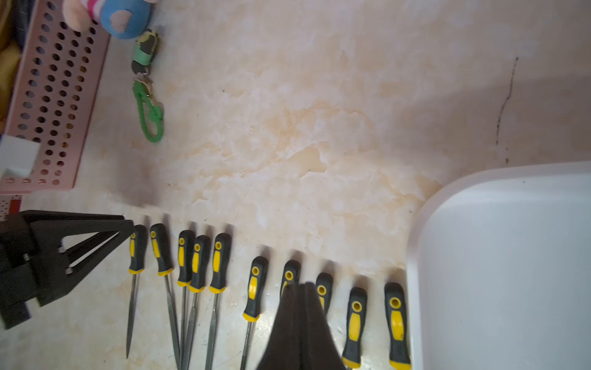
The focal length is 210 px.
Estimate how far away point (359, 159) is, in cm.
20.0
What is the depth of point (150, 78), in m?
0.32
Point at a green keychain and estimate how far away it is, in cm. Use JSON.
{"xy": [144, 49], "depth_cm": 28.9}
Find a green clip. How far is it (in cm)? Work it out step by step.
Location: (142, 94)
Opposite edges: (143, 82), (156, 141)
Apparent size = sqrt((156 - 143)^2 + (141 - 82)^2) = 60 px
Actual size: about 9.0 cm
Depth = focal length * actual size / apparent size = 210 * 9.0 / 60 = 31.5 cm
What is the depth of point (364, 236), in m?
0.19
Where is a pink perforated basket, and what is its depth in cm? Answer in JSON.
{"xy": [60, 68], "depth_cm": 30.9}
